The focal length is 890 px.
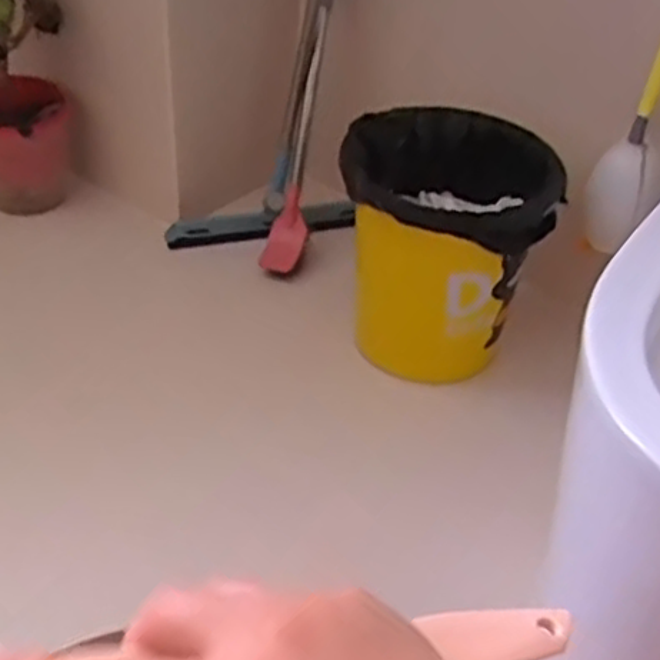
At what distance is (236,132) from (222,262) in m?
0.208

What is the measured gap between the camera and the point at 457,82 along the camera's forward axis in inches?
61.22

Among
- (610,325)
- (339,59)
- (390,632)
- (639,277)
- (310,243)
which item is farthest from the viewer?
(339,59)

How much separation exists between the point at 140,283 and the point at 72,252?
0.452ft

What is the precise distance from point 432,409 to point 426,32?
2.235ft

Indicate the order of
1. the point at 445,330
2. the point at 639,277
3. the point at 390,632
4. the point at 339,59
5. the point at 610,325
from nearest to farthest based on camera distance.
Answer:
1. the point at 390,632
2. the point at 610,325
3. the point at 639,277
4. the point at 445,330
5. the point at 339,59

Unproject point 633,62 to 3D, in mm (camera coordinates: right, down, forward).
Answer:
(450, -393, 1344)

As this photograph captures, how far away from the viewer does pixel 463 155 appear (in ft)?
4.282

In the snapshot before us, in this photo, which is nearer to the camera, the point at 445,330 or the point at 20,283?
the point at 445,330

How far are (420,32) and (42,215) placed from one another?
706 millimetres

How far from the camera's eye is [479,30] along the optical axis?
4.856 ft

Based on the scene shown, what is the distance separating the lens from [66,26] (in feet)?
4.820

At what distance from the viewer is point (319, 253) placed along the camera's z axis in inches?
55.75

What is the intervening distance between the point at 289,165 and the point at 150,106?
0.236m

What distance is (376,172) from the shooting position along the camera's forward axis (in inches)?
47.78

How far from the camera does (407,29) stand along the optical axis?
1556mm

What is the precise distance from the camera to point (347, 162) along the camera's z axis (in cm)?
113.3

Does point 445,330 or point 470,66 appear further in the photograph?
point 470,66

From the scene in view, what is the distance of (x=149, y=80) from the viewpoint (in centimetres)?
145.4

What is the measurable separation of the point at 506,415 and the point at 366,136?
40.9 centimetres

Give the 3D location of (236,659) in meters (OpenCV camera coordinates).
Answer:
(-0.030, 0.104, 0.274)

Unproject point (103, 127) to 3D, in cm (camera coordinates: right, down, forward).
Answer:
(-37.0, -32.7, 153.0)

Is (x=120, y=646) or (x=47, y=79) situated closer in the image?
(x=120, y=646)
